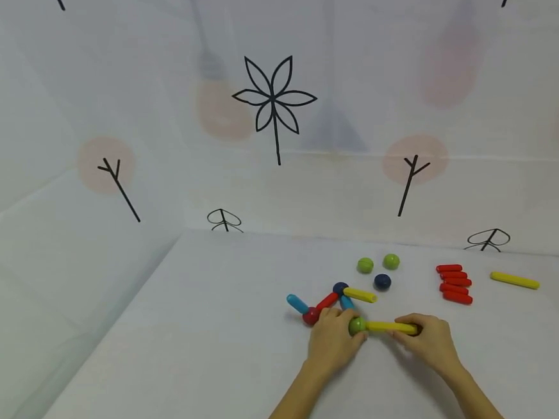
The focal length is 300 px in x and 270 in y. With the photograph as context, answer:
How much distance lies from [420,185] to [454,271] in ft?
0.731

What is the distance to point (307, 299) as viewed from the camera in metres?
0.646

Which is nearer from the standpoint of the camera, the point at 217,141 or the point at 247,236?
the point at 217,141

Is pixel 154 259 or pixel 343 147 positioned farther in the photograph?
pixel 154 259

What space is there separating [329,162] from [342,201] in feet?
0.365

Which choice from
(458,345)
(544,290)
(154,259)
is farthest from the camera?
(154,259)

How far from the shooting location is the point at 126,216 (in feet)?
2.180

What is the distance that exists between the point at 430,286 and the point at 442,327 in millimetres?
170

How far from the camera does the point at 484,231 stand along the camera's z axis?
2.033 ft

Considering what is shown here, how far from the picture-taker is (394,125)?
49.3 centimetres

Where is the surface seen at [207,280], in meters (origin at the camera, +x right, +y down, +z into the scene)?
(-0.163, 0.178, 0.711)

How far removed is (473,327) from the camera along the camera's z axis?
19.67 inches

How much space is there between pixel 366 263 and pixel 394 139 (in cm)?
29.7

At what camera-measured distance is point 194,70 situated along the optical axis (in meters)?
0.501

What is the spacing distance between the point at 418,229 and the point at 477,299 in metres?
0.192

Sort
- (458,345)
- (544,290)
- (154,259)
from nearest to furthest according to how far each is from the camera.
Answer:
(458,345) → (544,290) → (154,259)

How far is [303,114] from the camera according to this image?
514mm

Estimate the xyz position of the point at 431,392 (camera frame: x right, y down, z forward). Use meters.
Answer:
(0.221, 0.296, 0.423)

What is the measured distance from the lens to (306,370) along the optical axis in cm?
43.7

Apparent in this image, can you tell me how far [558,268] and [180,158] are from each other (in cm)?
85.2

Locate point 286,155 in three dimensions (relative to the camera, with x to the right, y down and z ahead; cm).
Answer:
(1.4, -11.7, 58.7)

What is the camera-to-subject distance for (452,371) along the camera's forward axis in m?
0.391
